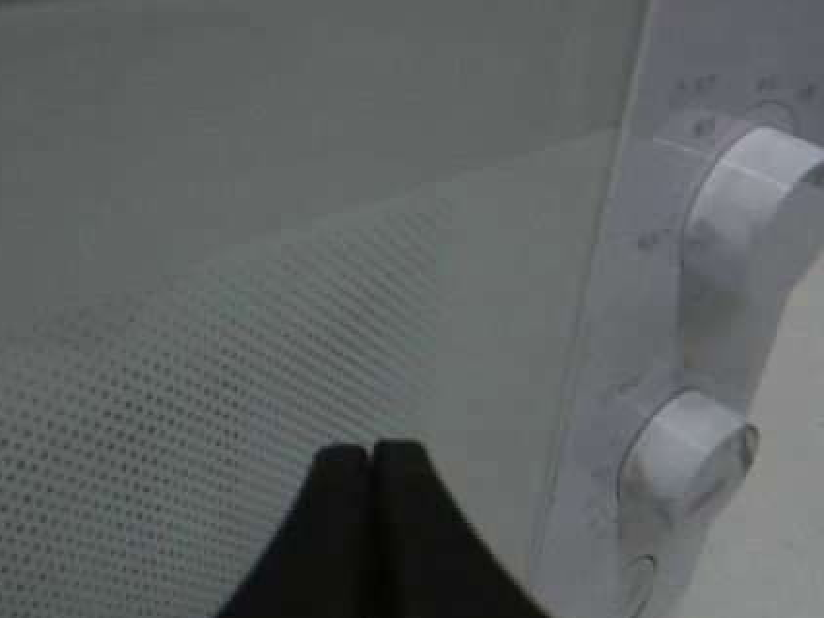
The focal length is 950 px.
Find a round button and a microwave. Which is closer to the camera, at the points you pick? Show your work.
Round button: at (764, 212), depth ≈ 20.7 cm
Microwave: at (462, 167), depth ≈ 15.4 cm
Compare the depths: 15.4 < 20.7
Answer: microwave
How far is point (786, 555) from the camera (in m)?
0.387
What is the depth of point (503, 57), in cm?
14.9
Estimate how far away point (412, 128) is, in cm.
14.2
